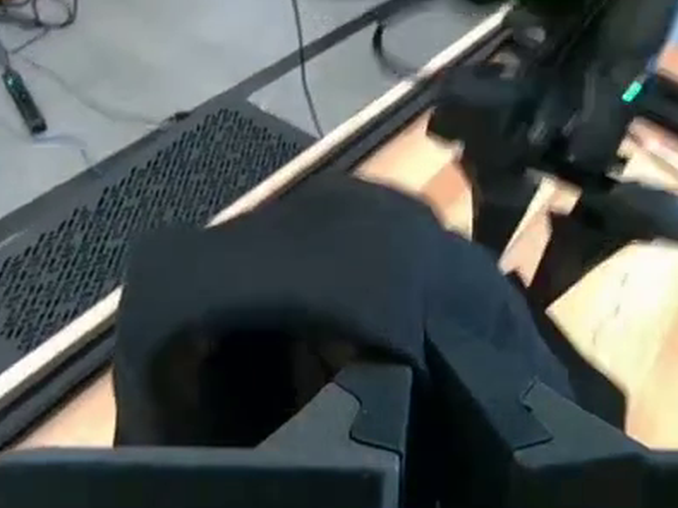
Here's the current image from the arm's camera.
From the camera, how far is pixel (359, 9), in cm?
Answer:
226.9 centimeters
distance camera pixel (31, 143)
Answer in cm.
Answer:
163.2 centimeters
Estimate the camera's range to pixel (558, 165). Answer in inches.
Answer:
11.3 inches
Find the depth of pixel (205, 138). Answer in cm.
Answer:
90.8 centimeters
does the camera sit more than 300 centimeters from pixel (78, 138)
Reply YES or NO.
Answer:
NO
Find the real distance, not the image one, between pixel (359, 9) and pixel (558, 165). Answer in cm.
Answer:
220.3 centimeters
